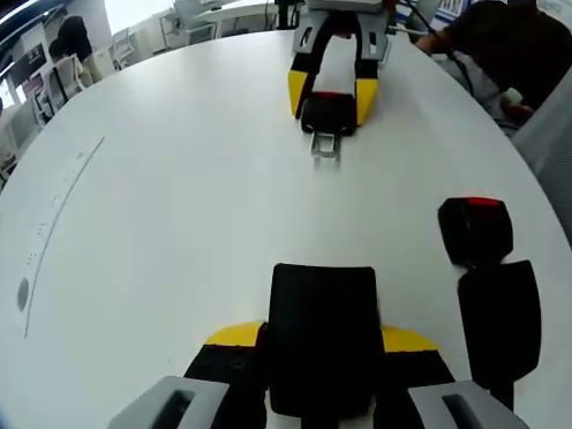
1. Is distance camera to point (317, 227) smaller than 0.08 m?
Nope.
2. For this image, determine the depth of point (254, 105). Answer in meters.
About 0.257 m.
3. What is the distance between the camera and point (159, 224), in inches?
It's roughly 6.8 in from the lens.
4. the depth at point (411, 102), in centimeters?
Maybe 24.9 cm.
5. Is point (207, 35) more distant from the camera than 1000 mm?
Yep.
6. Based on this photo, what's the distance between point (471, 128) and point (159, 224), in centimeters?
Close to 33.9 cm.
